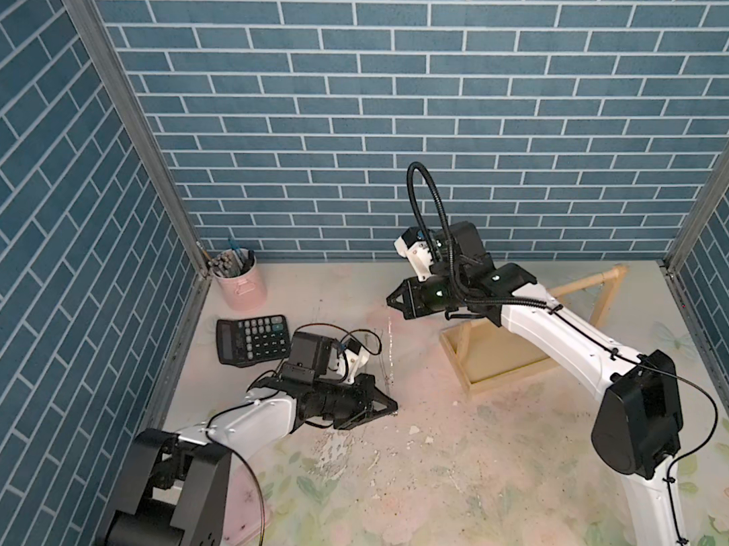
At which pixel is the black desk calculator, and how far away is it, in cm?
(242, 341), 105.1 cm
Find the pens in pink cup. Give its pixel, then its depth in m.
(236, 260), 1.088 m
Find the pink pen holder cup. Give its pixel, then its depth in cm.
(246, 291), 107.1 cm
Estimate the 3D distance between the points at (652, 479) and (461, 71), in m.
0.737
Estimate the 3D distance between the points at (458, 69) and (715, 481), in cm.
88.2
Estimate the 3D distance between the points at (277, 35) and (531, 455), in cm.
87.4
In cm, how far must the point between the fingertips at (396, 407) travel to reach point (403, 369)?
17.3
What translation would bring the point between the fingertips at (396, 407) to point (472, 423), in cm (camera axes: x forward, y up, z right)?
8.7, -4.9, 14.4
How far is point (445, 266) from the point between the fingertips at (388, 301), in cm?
18.2
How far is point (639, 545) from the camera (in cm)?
65.7
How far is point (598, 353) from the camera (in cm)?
57.6
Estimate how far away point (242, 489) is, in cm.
85.2
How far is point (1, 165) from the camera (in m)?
0.664
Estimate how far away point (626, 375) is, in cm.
55.2
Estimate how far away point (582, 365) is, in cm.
58.4
